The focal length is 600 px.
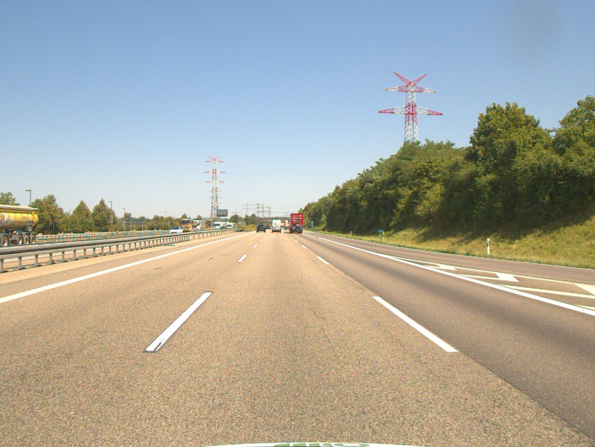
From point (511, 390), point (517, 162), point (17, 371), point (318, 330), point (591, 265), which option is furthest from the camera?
point (517, 162)

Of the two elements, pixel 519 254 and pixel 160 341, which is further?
pixel 519 254

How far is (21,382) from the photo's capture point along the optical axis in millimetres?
5720

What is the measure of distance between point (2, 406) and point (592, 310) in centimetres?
1080

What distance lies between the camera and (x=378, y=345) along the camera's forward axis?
26.2 ft

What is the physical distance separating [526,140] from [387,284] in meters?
30.8

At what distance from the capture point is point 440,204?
185 ft

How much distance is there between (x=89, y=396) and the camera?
5364 mm

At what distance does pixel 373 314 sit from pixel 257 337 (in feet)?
10.4

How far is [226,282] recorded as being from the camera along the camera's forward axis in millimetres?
16326

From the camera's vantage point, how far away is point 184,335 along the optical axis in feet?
27.6

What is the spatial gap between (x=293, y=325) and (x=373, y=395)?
3.89 metres

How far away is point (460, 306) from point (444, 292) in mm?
2471

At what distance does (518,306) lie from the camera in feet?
40.0

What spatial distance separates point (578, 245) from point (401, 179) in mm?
45910

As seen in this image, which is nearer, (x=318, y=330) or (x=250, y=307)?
(x=318, y=330)

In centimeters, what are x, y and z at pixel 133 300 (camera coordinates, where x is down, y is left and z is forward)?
(149, 335, 1224)

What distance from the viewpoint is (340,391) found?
569 cm

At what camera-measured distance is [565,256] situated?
3179 cm

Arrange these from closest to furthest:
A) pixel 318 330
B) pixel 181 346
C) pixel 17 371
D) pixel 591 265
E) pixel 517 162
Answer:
pixel 17 371, pixel 181 346, pixel 318 330, pixel 591 265, pixel 517 162

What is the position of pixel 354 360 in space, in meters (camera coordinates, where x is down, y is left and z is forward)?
(1.52, -0.66, 7.01)

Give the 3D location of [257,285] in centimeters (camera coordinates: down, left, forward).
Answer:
(153, 104, 1567)
